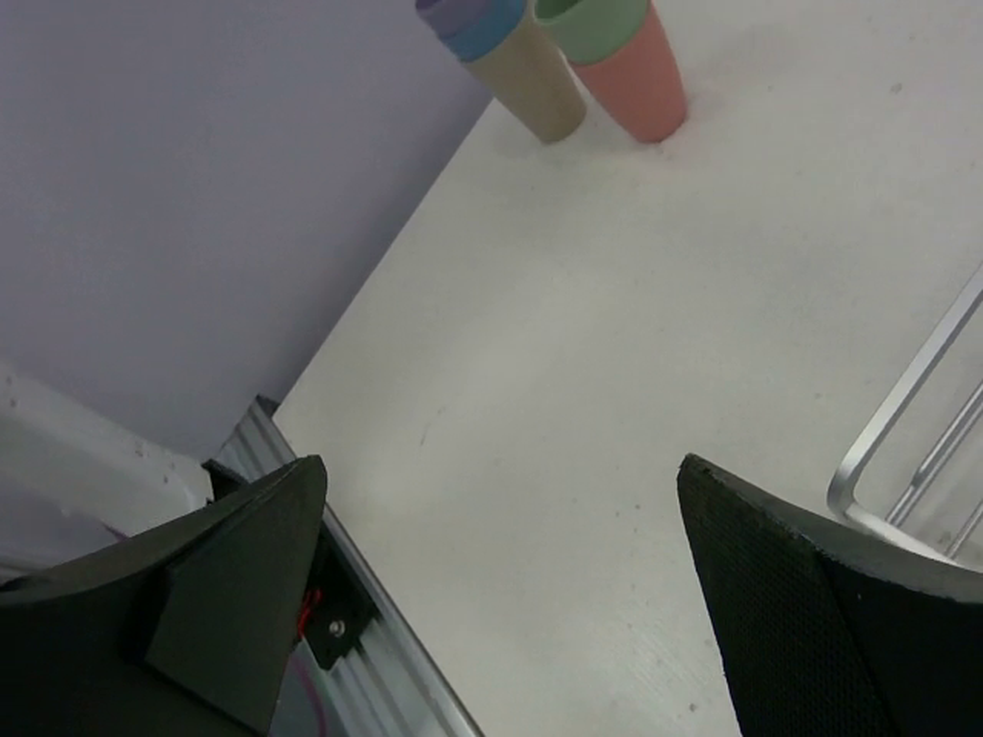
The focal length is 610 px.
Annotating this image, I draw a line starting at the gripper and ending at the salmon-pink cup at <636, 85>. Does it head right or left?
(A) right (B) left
A
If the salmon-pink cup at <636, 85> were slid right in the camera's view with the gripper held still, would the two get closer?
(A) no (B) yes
A
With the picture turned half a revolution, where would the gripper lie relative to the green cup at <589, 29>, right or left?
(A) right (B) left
A
